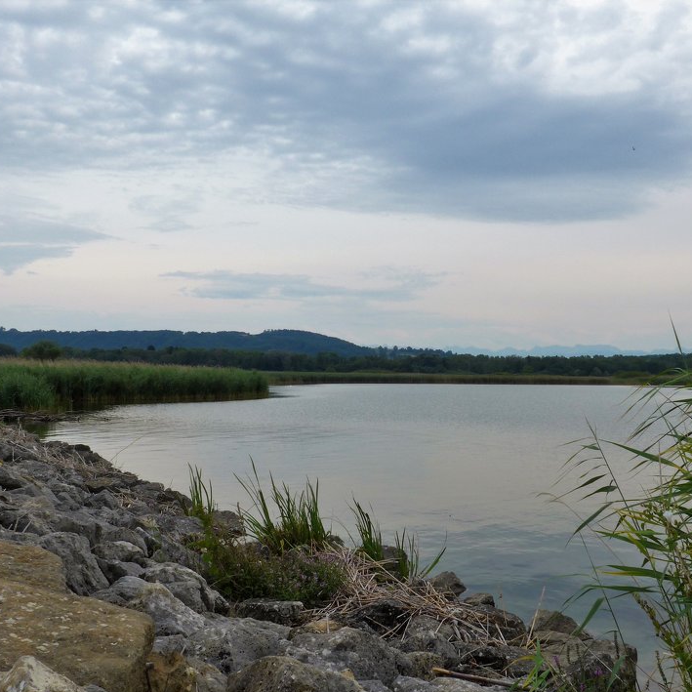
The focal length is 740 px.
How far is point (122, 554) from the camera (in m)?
4.891
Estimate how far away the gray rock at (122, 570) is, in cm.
448.8
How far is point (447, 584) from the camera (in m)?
7.320
